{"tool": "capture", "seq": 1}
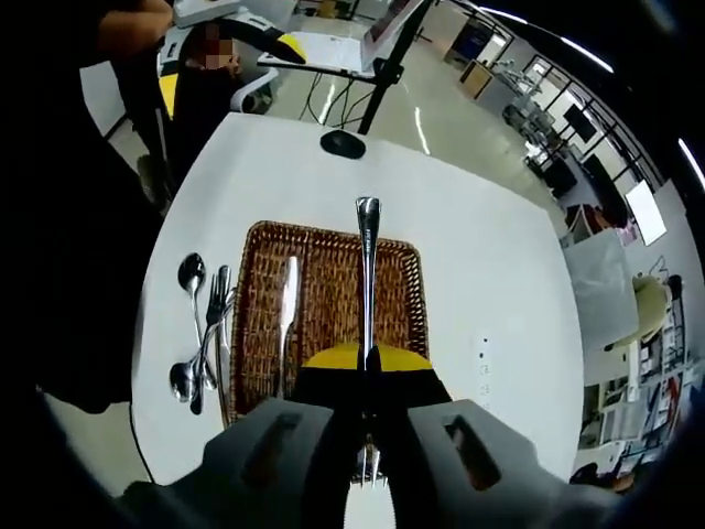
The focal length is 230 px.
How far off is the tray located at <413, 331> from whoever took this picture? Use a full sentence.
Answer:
The camera is separated from the tray located at <413, 331> by 328 mm.
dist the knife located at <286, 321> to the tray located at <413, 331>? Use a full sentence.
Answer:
The straight-line distance between the knife located at <286, 321> and the tray located at <413, 331> is 184 mm.
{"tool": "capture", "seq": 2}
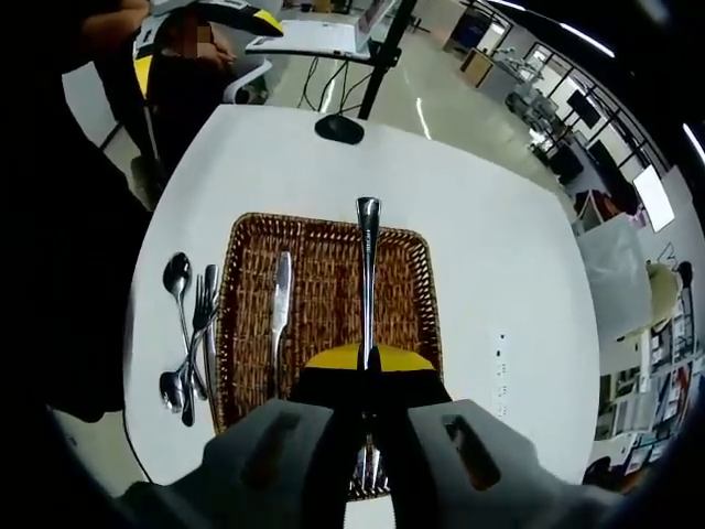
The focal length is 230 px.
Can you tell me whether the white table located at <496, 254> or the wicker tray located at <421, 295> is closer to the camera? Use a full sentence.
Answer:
Of the two, the white table located at <496, 254> and the wicker tray located at <421, 295>, the one nearest the camera is the wicker tray.
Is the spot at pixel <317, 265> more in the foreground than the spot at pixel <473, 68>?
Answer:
Yes
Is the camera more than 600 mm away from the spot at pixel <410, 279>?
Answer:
No
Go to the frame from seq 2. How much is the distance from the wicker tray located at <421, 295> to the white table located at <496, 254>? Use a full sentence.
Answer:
distance from the wicker tray located at <421, 295> to the white table located at <496, 254> is roughly 224 mm
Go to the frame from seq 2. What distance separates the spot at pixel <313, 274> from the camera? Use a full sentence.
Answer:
The range from the camera to the spot at pixel <313, 274> is 299 mm.
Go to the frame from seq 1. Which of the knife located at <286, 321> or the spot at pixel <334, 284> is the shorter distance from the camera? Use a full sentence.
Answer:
Checking the knife located at <286, 321> against the spot at pixel <334, 284>, the one with less depth is the knife located at <286, 321>.
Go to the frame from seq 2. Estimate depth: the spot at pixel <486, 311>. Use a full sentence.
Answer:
The estimated depth of the spot at pixel <486, 311> from the camera is 353 mm.
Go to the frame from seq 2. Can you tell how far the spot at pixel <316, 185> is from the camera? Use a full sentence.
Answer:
The camera sees the spot at pixel <316, 185> at a depth of 368 mm.
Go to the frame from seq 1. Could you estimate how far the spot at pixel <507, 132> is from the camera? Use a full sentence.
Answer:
The estimated depth of the spot at pixel <507, 132> from the camera is 3476 mm.
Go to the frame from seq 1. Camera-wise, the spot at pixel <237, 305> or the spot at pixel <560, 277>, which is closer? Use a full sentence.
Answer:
From the camera's viewpoint, the closer of the spot at pixel <237, 305> and the spot at pixel <560, 277> is the spot at pixel <237, 305>.
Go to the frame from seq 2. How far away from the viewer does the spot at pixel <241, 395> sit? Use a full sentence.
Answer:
The scene depth at the spot at pixel <241, 395> is 203 mm.
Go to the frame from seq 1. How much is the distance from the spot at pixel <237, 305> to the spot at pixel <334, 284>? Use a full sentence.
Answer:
Between the spot at pixel <237, 305> and the spot at pixel <334, 284>, the distance is 146 mm.
